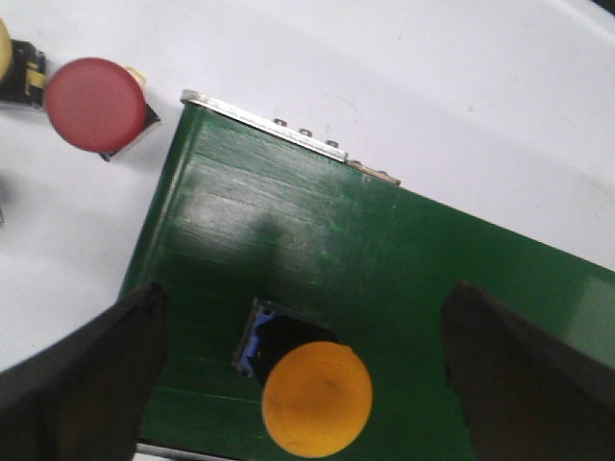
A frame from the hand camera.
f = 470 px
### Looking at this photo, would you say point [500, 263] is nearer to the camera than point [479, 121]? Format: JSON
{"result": true}

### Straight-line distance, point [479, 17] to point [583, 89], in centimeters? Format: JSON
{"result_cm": 10.1}

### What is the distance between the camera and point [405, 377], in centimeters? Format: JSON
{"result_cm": 24.5}

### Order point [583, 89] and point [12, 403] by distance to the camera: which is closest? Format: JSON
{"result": "point [12, 403]"}

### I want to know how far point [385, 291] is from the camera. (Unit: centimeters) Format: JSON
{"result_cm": 24.1}

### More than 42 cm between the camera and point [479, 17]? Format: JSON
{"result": false}

